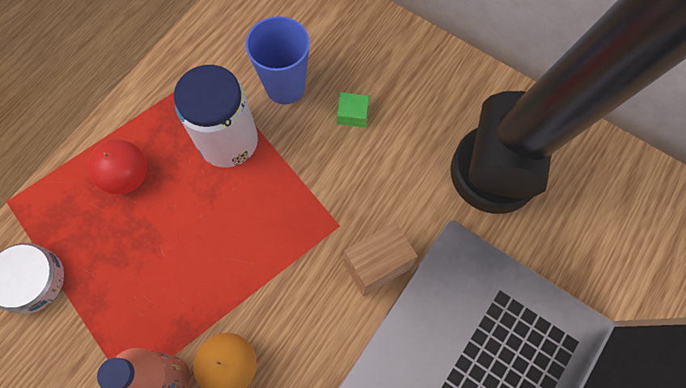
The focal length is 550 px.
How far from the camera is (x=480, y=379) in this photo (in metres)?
0.66

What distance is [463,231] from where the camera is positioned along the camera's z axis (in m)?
0.72

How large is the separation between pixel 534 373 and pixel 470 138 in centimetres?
30.7

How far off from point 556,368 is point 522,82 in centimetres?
40.2

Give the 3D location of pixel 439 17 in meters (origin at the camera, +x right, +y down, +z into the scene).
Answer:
(0.161, -0.294, 0.916)

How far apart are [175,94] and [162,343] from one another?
30.6 centimetres

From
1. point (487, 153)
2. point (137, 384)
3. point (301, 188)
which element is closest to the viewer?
point (137, 384)

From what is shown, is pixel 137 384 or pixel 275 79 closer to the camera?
pixel 137 384

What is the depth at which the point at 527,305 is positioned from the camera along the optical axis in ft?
2.26

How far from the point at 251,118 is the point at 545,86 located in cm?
36.1

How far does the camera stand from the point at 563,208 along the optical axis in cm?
74.5

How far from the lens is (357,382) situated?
656 millimetres

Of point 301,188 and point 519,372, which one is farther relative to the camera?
point 301,188

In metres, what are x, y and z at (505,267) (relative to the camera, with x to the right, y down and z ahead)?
(0.208, 0.094, 0.705)

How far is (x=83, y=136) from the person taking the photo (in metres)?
0.78

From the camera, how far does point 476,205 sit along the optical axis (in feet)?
2.40

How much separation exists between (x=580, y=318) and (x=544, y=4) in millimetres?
426

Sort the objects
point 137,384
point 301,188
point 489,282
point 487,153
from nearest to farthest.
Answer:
1. point 137,384
2. point 487,153
3. point 489,282
4. point 301,188

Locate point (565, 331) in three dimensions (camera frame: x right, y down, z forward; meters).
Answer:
(0.275, 0.169, 0.678)

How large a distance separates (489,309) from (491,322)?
16mm

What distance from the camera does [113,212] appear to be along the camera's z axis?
2.419 feet

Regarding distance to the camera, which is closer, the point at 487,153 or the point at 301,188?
the point at 487,153

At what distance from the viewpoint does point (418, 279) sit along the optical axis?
0.70 metres
